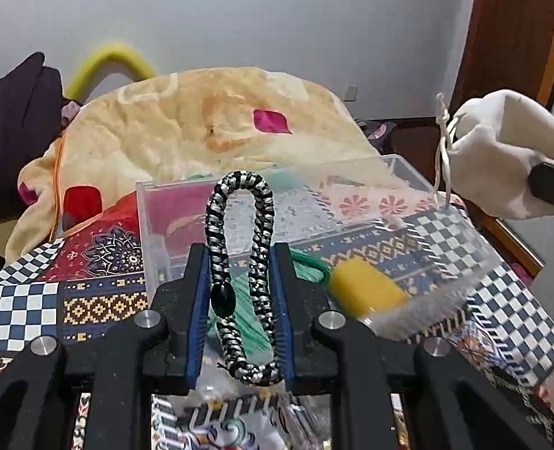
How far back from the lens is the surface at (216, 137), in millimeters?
691 millimeters

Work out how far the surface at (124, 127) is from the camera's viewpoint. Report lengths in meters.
0.666 meters

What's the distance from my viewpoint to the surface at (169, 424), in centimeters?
19.6 centimeters

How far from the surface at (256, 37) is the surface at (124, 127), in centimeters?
103.6 centimeters

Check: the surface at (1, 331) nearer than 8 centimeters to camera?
nope

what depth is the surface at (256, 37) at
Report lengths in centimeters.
142.6 centimeters

